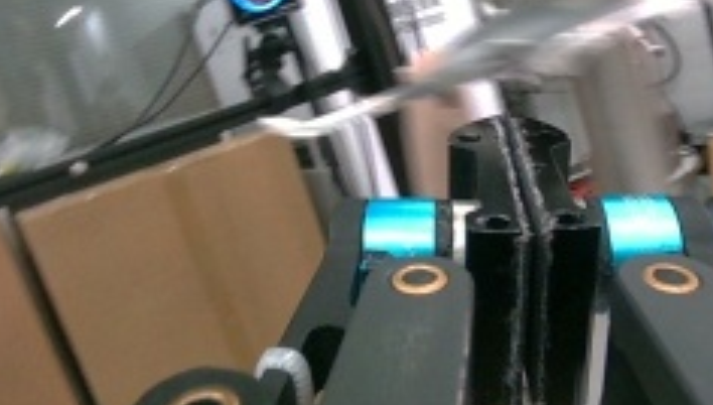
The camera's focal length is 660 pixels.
Depth reading at point [152, 134]?

Roughly 1.14 m.

Which of point [388, 143] and point [261, 188] is at the front, depth-wise?

Point [388, 143] is nearer the lens.

Roughly how far is point [152, 134] from point [300, 273] in the actual scene?

approx 0.98 m

